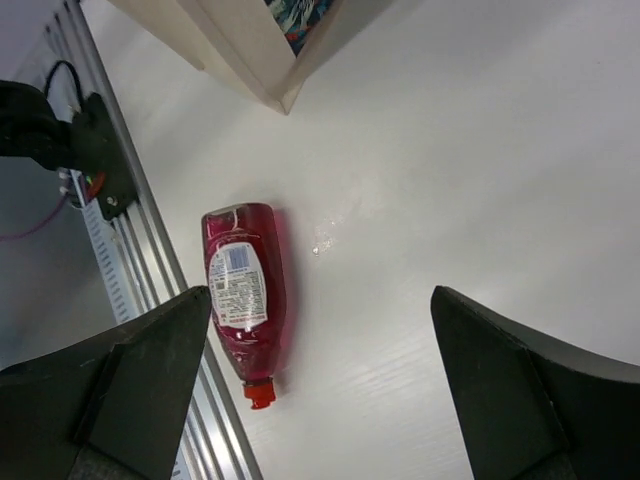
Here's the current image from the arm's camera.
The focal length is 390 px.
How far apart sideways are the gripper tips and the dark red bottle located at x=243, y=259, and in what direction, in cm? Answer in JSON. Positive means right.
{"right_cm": -7.7}
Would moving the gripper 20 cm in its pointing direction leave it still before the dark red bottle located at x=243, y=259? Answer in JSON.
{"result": false}
